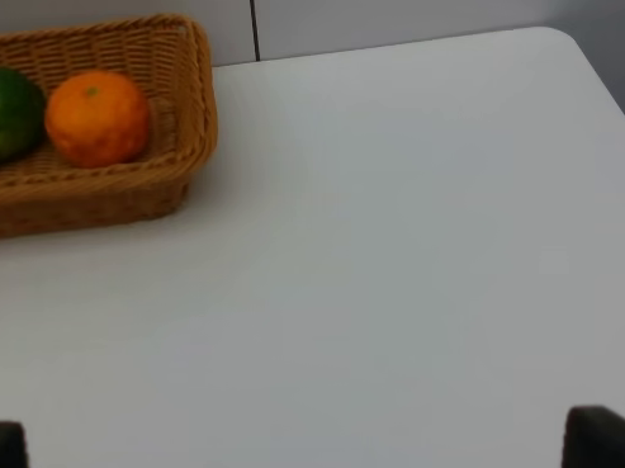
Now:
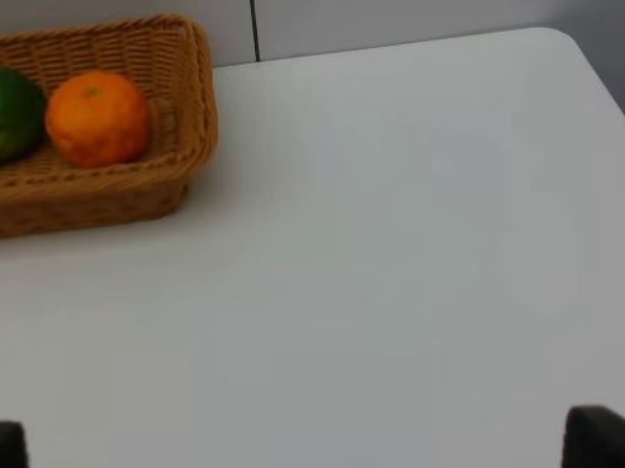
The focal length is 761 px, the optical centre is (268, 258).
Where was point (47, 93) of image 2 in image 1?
[46, 93]
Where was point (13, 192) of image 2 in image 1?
[12, 192]
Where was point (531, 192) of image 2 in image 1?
[531, 192]
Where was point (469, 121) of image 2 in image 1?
[469, 120]
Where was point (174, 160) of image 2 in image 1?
[174, 160]
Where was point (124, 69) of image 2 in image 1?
[124, 68]
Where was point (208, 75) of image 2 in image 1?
[208, 74]
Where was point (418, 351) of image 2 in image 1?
[418, 352]
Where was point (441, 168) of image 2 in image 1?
[441, 167]
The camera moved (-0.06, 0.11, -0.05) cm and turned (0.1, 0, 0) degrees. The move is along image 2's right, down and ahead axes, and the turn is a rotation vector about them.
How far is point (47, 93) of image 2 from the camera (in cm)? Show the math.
Match in image 1: (46, 93)
Lens distortion: small
Without the rotation = (46, 93) rotated by (-0.1, 0, 0) degrees = (46, 94)
Disparity in x = 46 - 47 = -1 px, too small to triangulate
Estimated depth ≈ 64.9 cm
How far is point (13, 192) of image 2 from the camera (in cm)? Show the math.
Match in image 1: (12, 192)
Lens distortion: small
Without the rotation = (12, 192) rotated by (-0.1, 0, 0) degrees = (12, 193)
Disparity in x = 12 - 13 = -1 px, too small to triangulate
Estimated depth ≈ 49.0 cm
